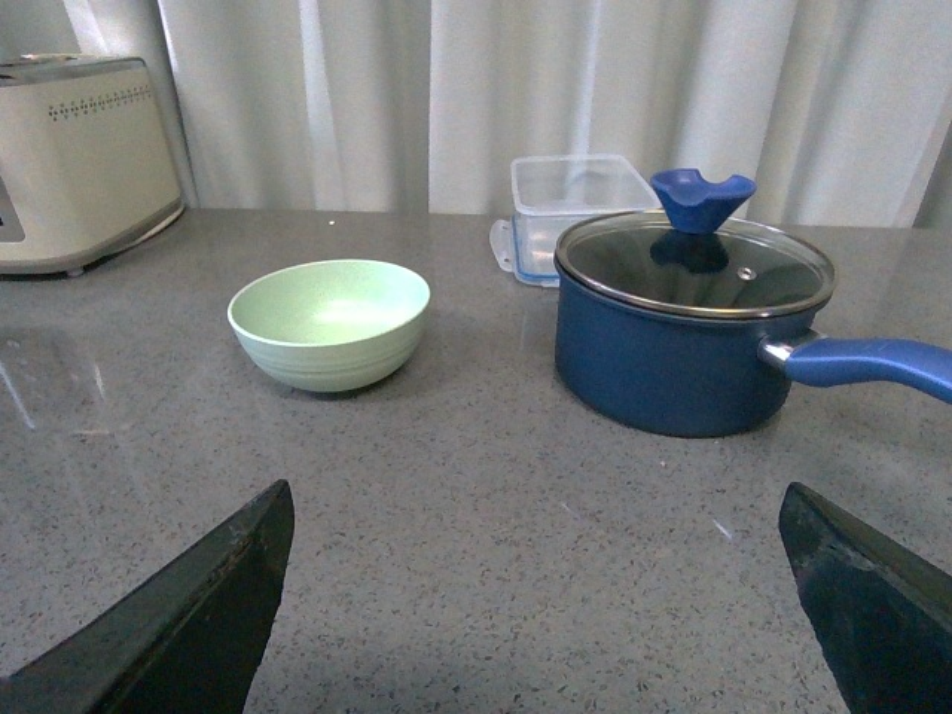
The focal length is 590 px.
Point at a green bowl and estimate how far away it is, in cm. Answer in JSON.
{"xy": [329, 326], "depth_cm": 45.6}
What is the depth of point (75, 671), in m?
0.06
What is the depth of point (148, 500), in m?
0.32
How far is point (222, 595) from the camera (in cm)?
7.5
